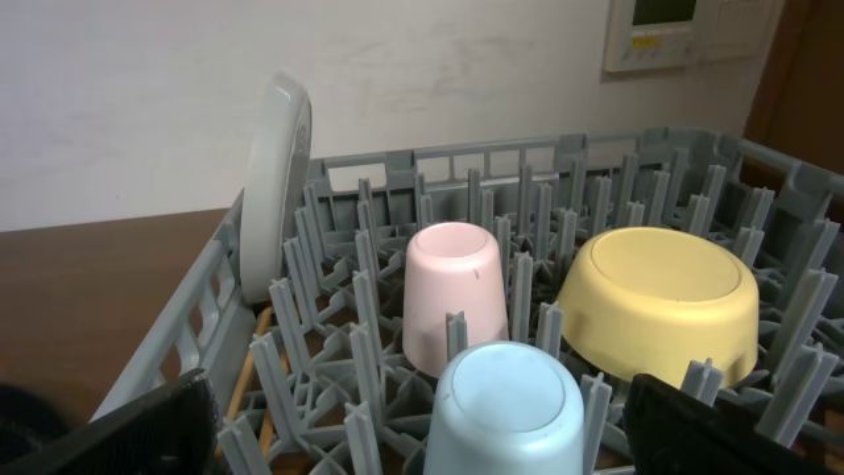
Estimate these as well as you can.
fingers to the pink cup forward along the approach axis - 6 in.
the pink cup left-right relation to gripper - Right.
